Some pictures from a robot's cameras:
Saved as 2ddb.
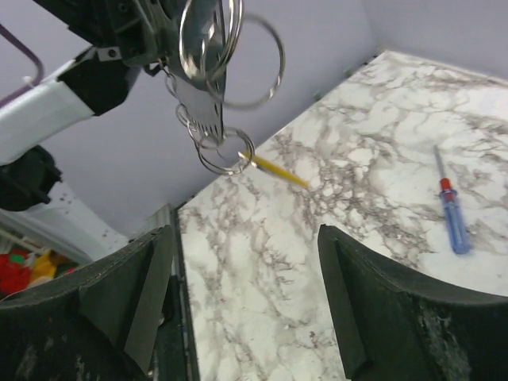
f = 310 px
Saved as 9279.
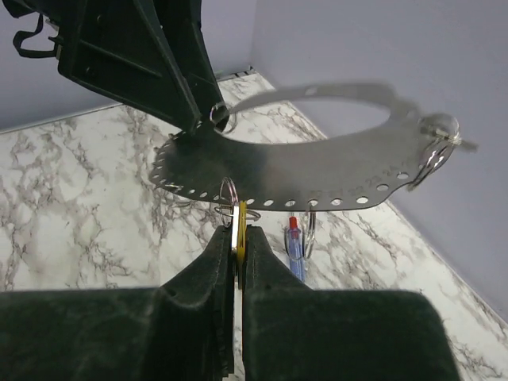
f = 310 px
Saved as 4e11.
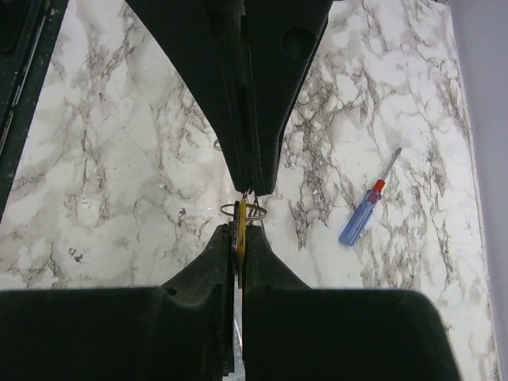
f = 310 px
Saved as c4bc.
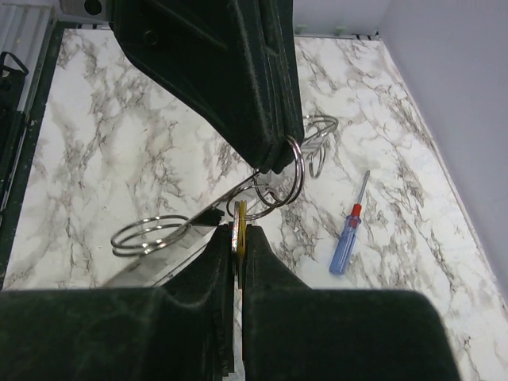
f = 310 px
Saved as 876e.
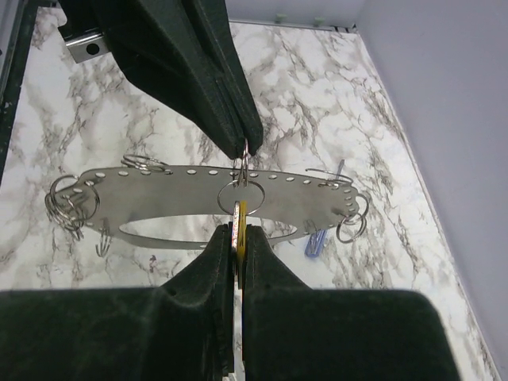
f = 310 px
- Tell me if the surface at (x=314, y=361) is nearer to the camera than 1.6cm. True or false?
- False
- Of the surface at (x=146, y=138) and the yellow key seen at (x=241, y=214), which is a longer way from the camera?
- The farther one is the surface at (x=146, y=138).
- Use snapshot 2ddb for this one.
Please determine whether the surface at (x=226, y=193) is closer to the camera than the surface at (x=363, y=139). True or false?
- False
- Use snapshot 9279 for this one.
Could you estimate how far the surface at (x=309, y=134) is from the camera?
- It's about 71.5cm away.
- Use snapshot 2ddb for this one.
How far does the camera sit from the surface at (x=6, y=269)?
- I'd estimate 228.3cm.
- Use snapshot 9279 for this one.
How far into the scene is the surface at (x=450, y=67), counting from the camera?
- 44.2cm.
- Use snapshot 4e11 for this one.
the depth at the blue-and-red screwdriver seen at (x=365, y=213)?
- It's roughly 46.4cm from the lens.
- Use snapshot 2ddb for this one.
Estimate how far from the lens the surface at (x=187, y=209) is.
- Depth: 86.6cm.
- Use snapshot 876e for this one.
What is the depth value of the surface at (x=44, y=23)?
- Roughly 58.4cm from the viewpoint.
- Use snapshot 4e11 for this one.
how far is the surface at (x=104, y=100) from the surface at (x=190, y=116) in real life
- ~11.9cm
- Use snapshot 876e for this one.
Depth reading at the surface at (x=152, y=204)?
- 15.1cm, roughly.
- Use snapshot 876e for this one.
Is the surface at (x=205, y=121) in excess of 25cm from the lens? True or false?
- False
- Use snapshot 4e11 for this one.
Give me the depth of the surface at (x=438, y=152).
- About 55.0cm.
